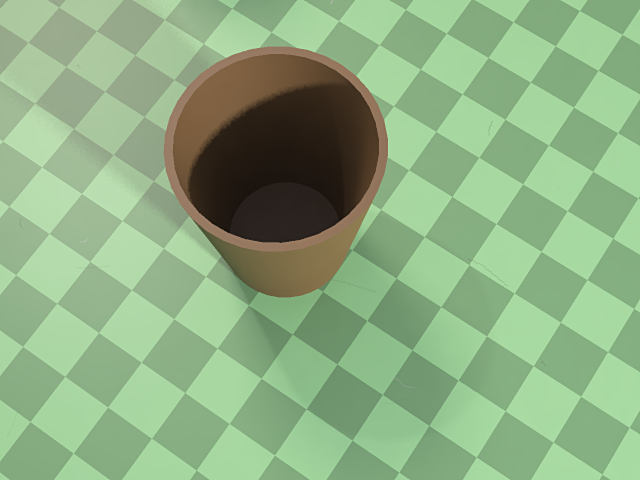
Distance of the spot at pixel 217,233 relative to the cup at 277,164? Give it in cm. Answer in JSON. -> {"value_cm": 9.4}
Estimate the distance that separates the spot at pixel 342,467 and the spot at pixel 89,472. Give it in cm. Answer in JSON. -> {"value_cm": 9.8}
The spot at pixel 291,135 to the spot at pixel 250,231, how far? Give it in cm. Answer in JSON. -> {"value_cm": 4.9}
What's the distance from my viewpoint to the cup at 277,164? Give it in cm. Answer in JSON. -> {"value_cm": 42.1}
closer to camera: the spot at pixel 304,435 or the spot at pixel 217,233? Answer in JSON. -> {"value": "spot at pixel 217,233"}
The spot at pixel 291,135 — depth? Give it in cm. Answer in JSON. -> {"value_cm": 40.1}
